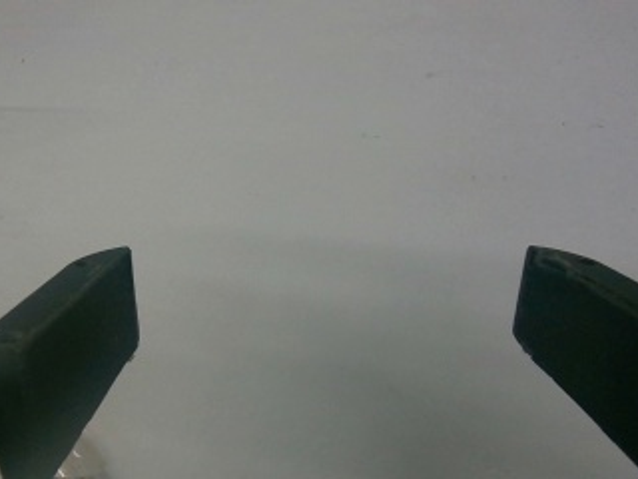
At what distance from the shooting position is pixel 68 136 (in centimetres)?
23.1

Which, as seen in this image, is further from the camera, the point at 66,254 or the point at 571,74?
the point at 571,74

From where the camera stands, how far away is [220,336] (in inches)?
6.25

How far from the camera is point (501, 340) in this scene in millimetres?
150

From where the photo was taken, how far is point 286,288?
16.8 centimetres

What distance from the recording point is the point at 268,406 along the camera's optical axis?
14.4 cm

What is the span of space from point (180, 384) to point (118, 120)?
0.158 metres

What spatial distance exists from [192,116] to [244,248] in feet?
0.308

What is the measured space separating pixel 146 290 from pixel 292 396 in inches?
2.93

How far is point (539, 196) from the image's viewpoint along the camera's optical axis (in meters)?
0.182

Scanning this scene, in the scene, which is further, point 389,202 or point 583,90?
point 583,90

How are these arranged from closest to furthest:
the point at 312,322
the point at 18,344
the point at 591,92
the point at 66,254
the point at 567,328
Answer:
the point at 18,344 → the point at 567,328 → the point at 312,322 → the point at 66,254 → the point at 591,92

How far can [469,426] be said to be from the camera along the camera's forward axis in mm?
136

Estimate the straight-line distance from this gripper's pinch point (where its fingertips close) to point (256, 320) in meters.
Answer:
0.059

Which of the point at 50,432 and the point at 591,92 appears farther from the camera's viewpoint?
the point at 591,92

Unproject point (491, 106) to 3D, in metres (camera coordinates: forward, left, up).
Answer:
(0.212, -0.081, 0.063)

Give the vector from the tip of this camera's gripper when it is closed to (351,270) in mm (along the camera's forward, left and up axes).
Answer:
(57, -13, -6)

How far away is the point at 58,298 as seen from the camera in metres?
0.069

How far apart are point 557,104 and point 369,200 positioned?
0.102 m

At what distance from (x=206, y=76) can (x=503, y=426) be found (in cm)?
22.5

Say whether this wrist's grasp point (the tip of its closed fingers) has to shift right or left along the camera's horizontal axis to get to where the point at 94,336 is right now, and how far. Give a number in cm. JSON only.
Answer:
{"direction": "left", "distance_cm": 4.0}

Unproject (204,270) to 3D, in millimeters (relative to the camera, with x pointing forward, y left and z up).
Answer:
(176, 47, -13)

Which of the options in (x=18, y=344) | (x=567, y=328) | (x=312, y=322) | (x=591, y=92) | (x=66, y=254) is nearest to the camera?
(x=18, y=344)

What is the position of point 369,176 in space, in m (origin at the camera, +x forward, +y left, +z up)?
(0.196, -0.022, 0.028)

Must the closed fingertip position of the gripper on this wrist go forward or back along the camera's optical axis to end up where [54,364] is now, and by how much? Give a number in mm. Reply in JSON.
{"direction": "back", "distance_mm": 49}

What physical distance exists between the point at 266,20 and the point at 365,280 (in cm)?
19.6

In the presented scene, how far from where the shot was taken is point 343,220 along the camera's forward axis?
0.184 meters
